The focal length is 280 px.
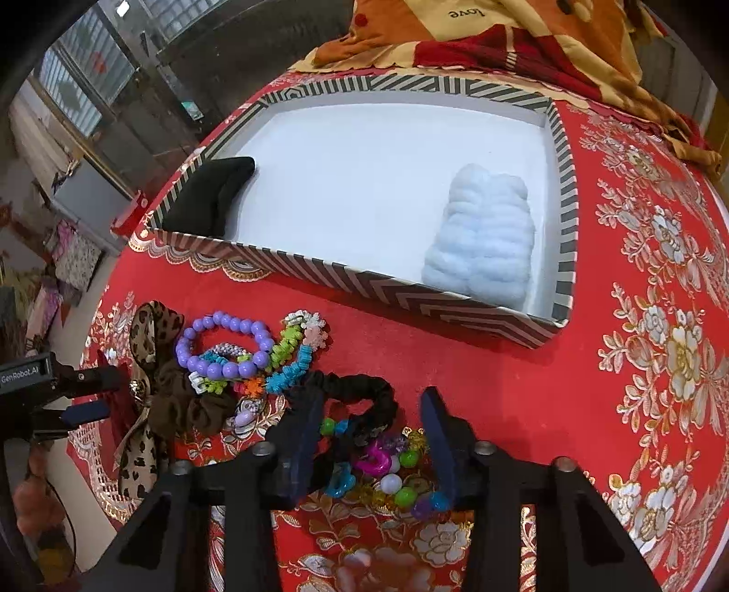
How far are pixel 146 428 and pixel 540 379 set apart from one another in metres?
0.237

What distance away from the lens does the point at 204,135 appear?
33.39 inches

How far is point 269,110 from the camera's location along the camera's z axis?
10.59 inches

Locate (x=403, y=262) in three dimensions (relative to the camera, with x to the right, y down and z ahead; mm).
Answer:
(20, -35, 156)

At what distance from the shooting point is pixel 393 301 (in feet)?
0.449

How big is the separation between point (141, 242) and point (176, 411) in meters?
0.248

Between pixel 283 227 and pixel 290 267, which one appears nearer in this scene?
pixel 290 267

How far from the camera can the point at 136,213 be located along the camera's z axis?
60.73 inches

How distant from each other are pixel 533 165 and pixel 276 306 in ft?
0.701

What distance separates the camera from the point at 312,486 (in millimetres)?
104

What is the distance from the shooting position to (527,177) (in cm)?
16.0

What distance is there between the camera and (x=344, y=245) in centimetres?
16.9

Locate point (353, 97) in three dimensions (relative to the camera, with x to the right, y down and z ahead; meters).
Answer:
(-0.016, -0.246, 0.234)

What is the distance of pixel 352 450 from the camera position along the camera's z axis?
0.341 ft

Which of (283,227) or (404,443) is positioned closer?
(404,443)

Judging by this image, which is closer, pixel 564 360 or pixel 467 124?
pixel 564 360

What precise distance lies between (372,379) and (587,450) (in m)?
0.121

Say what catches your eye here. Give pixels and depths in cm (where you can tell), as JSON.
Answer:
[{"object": "patterned orange blanket", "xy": [478, 32]}, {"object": "striped-rim tray", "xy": [365, 283], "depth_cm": 12.9}, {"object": "leopard bow", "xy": [143, 334], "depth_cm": 14.0}, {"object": "black scrunchie", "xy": [365, 392], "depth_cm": 12.8}, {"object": "black cushion", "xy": [213, 196], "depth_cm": 18.2}, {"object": "purple bracelet", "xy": [228, 341]}]
